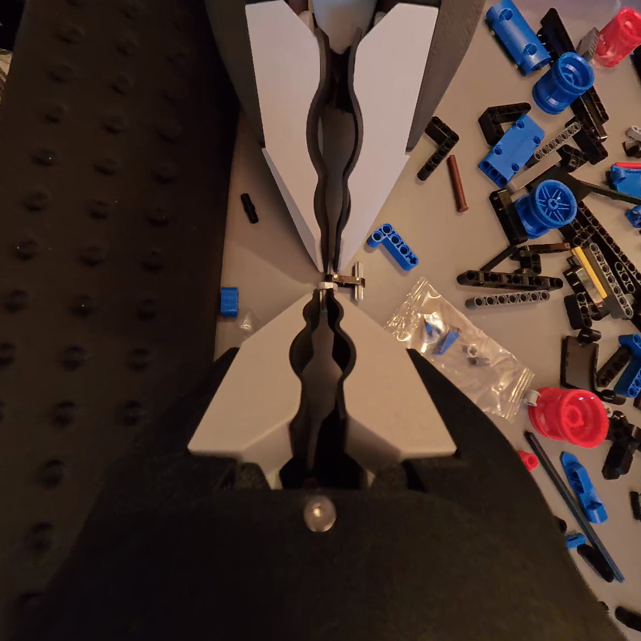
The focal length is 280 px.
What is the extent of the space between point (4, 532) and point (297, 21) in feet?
0.67

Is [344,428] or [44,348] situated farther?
[44,348]

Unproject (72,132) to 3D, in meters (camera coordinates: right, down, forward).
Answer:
(-0.111, -0.084, 0.126)

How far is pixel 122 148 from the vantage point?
0.424ft

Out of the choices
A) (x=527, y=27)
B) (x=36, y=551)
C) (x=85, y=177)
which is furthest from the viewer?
(x=527, y=27)

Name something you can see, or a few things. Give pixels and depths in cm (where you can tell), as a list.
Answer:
- liftarm [346, 278]: 15.5 cm
- white bush [325, 286]
- blue L-beam [393, 247]: 16.3 cm

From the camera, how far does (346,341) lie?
0.10 meters

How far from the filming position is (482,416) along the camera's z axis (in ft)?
0.23

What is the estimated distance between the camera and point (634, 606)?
156 mm

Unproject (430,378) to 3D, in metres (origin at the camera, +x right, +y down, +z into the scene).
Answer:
(0.033, 0.018, 0.083)

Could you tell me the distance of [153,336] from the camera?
0.12 meters

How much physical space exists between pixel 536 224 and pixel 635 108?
17.6cm

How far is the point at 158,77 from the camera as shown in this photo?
5.45 inches

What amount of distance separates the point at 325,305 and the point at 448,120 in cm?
16.4

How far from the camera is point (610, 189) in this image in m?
0.20

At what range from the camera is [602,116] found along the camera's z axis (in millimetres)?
211

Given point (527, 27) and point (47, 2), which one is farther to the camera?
point (527, 27)

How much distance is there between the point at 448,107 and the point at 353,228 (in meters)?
0.14
